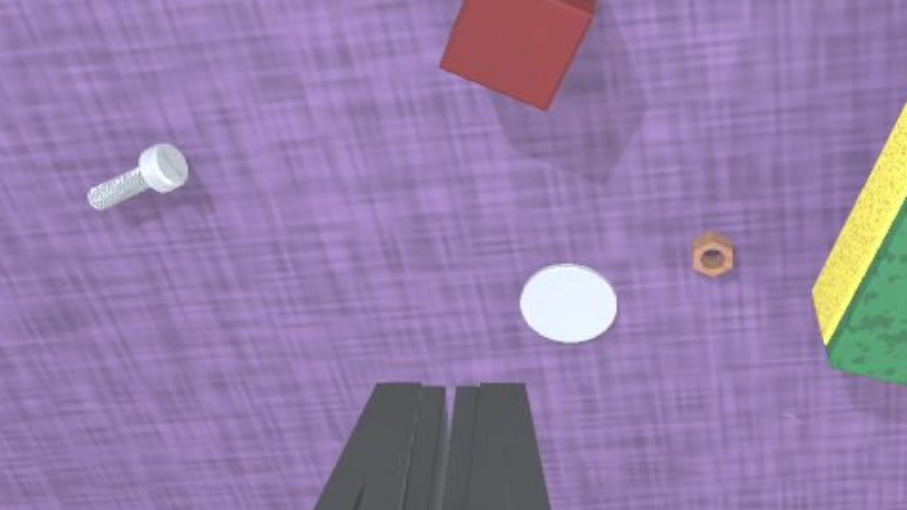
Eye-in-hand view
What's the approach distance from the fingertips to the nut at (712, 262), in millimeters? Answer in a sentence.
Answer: Looking down the gripper's axis, the fingertips are behind the nut at (712, 262) by 127 mm.
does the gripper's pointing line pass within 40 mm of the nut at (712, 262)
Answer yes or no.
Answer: No
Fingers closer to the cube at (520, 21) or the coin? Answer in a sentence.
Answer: Weighing the coin against the cube at (520, 21), the one closer to the hand is the cube.
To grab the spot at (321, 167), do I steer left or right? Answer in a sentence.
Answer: To line up with the spot at (321, 167), the gripper must shift left.
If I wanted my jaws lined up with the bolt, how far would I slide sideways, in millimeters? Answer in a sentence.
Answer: To line the gripper up with the bolt, it needs to move 87 mm left.
